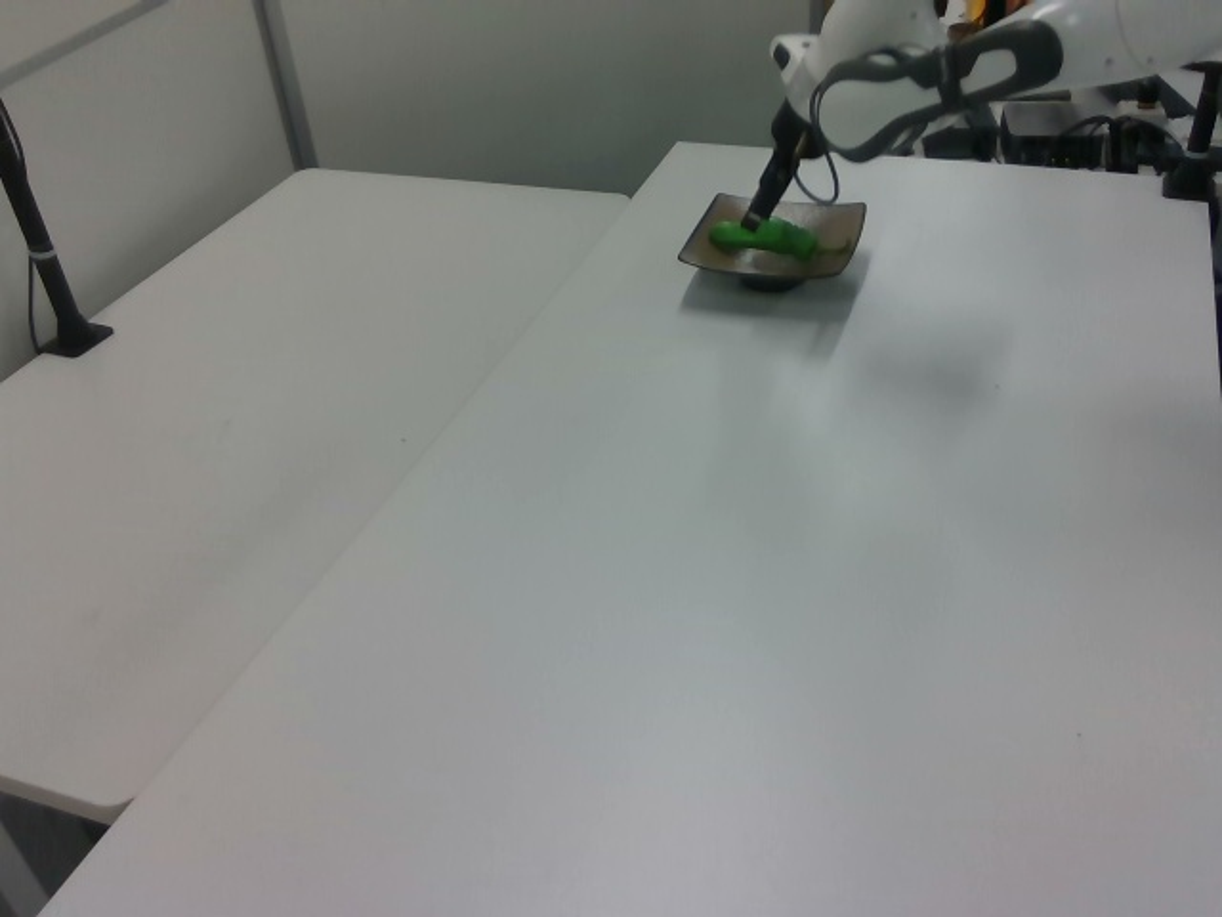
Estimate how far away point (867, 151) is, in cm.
117.8
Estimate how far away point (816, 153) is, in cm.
136.2
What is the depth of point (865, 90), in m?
1.144
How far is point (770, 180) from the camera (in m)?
1.363
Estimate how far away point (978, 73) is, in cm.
106.8
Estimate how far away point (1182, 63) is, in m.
1.005
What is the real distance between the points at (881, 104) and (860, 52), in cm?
12.3
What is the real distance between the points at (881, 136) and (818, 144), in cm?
19.6
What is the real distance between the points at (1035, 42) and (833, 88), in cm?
20.6
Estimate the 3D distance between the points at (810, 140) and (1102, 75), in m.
0.369
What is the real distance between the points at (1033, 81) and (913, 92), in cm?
11.4
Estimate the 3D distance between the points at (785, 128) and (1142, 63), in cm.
42.6
